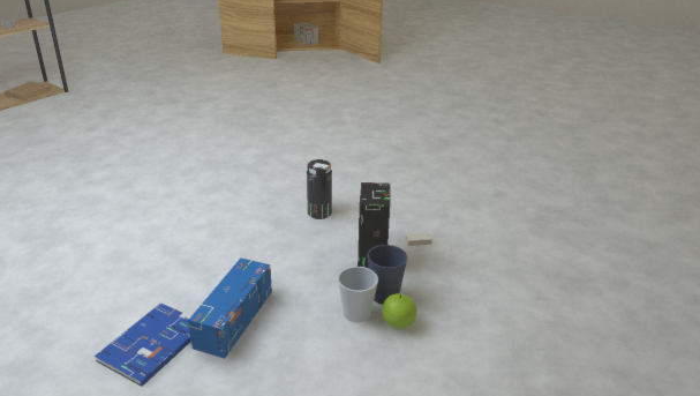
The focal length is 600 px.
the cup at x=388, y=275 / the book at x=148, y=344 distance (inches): 18.9
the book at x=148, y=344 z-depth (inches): 44.1
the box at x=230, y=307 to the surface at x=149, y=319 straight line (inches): 7.3
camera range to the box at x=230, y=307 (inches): 44.3
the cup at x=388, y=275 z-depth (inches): 47.5
